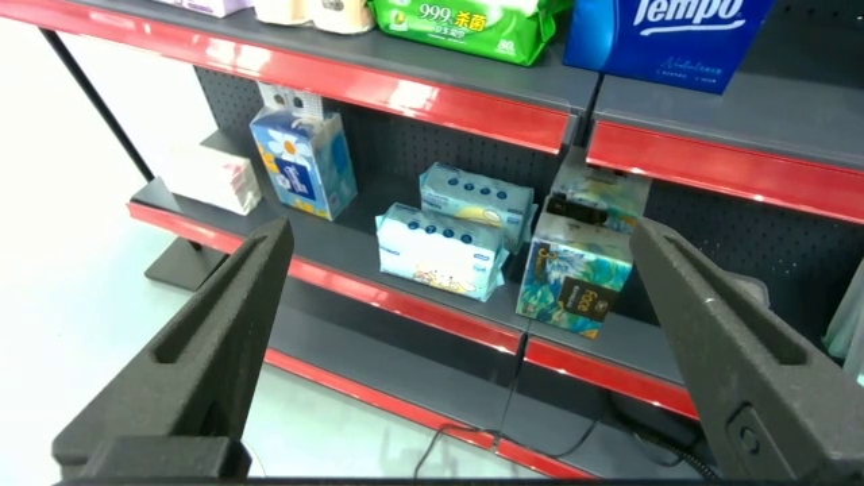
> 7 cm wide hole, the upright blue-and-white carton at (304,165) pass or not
no
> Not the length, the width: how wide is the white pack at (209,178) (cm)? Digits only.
10.9
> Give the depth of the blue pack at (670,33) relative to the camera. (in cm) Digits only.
40.3
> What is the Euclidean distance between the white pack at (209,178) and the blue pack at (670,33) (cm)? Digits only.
76.6
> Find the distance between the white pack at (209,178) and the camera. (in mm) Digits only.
826
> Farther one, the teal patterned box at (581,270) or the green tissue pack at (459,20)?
teal patterned box
